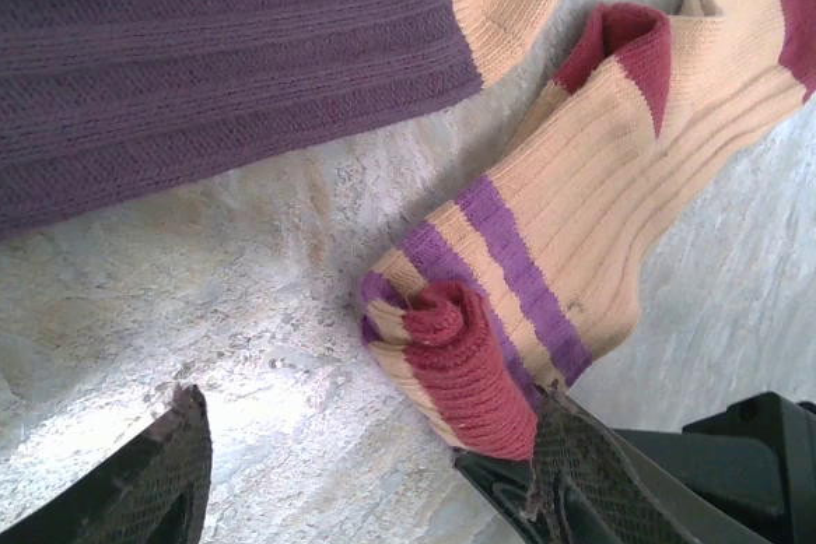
To line the red cuff located at column 472, row 367 up vertically with the purple sock located at column 186, row 52 in the picture, must the red cuff located at column 472, row 367 slide to the left?

yes

If the purple sock located at column 186, row 52 is dragged toward the red cuff located at column 472, row 367, which side of the purple sock located at column 186, row 52 leads, right or left?

right

